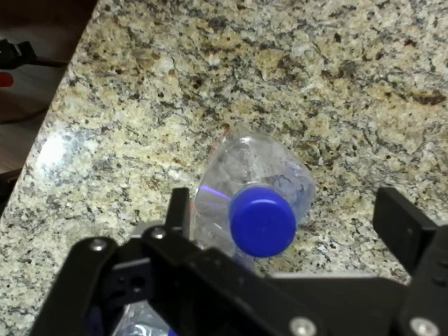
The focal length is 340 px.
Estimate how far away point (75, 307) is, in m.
0.083
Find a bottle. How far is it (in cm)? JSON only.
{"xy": [256, 189], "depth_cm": 16.0}
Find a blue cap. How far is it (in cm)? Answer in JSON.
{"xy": [261, 213], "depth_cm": 15.0}
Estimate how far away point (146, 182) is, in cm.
33.4
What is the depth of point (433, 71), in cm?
31.1
